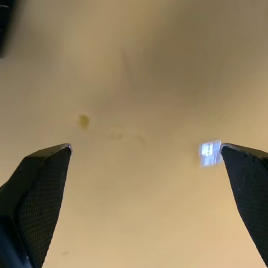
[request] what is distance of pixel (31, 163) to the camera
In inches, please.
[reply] 2.7
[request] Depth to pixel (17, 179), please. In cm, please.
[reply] 6.3
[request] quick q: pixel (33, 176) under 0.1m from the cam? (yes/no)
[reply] yes
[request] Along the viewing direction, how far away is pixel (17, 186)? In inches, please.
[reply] 2.4
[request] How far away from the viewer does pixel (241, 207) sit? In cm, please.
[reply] 8.8
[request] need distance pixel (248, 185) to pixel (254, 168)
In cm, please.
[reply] 0.8
